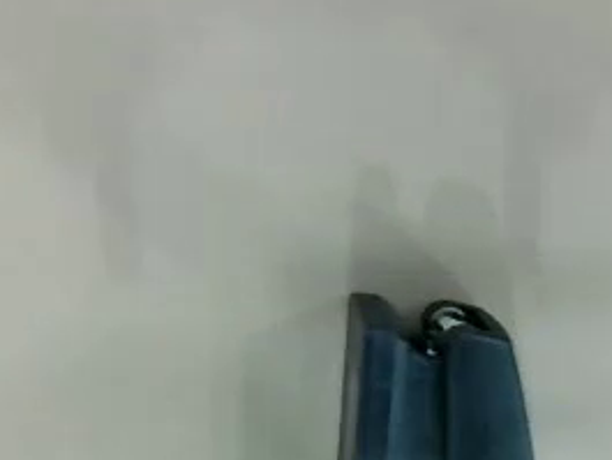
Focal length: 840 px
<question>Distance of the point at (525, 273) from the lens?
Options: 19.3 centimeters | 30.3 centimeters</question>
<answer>19.3 centimeters</answer>
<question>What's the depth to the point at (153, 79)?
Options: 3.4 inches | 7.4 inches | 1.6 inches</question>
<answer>7.4 inches</answer>
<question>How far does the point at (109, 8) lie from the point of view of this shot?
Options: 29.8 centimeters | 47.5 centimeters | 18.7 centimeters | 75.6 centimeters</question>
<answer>18.7 centimeters</answer>
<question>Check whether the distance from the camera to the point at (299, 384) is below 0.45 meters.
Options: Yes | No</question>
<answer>Yes</answer>
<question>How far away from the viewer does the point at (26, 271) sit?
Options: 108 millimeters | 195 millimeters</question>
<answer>195 millimeters</answer>
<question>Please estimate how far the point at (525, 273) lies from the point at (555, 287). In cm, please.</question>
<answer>0.8 centimeters.</answer>
